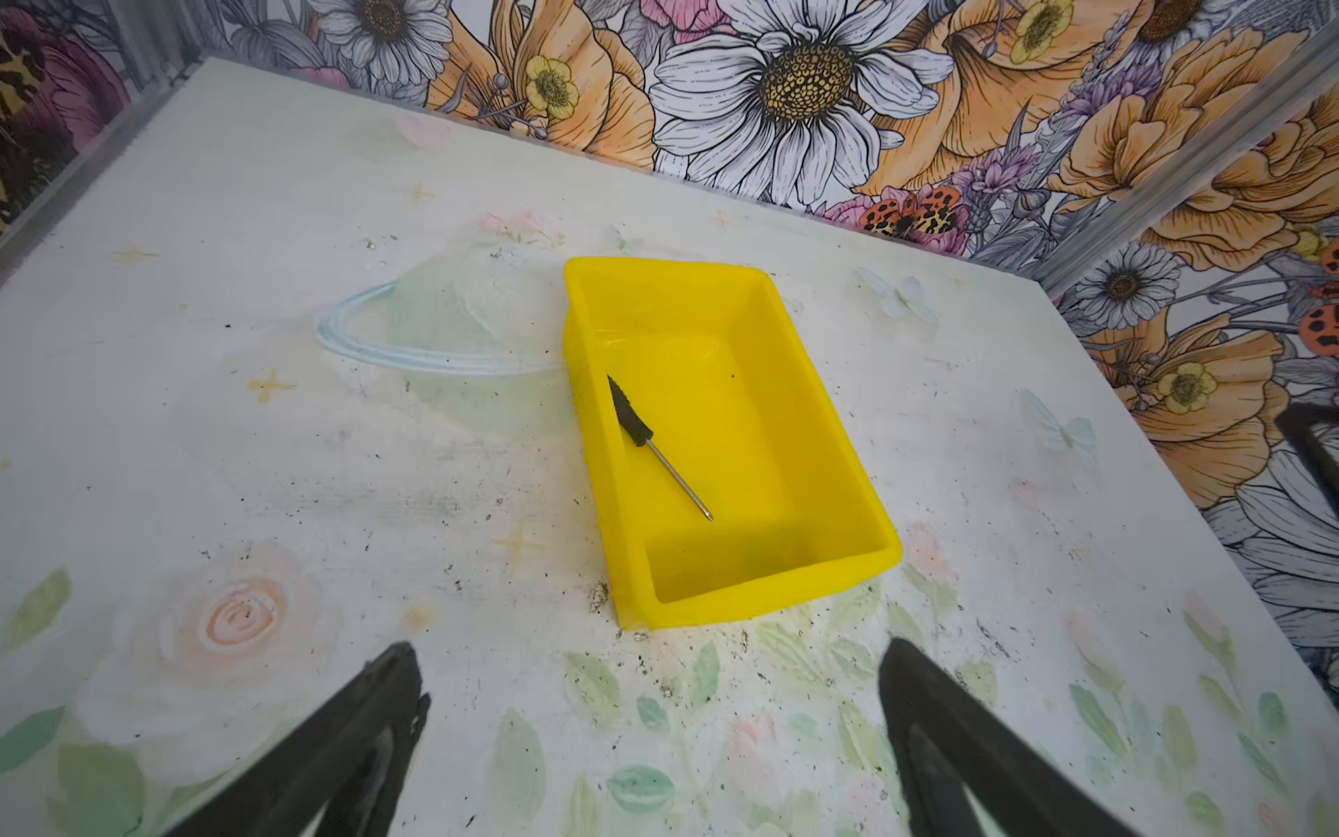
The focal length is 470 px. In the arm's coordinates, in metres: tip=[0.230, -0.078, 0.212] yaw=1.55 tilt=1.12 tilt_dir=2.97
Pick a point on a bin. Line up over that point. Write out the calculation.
Bin: at (761, 593)
Spot straight below the gripper: (535, 738)
Error right in the image: about 0.103 m
Error up in the image: about 0.057 m
Image right, in the arm's axes = (cos(yaw), sin(yaw)) = (cos(1.55), sin(1.55)) = (0.021, 1.000)
Image up, in the arm's axes = (-sin(yaw), cos(yaw)) = (-1.000, 0.021)
Move = error right * image right + error up * image up = 0.103 * (0.021, 1.000) + 0.057 * (-1.000, 0.021) = (-0.055, 0.104) m
New position = tip + move = (0.230, -0.078) + (-0.055, 0.104) = (0.175, 0.026) m
Distance to move = sqrt((-0.055)^2 + 0.104^2) = 0.118 m
Lined up before the move (within 0.02 m)? 0.118 >= 0.02, so no
